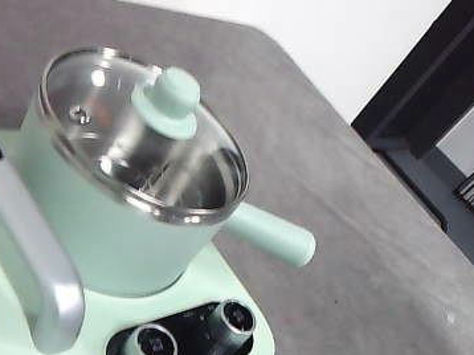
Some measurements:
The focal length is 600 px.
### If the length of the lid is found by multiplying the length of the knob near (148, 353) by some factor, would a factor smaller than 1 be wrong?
Yes.

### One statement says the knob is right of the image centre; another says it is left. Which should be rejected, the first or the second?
The first.

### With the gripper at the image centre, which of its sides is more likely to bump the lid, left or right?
Left.

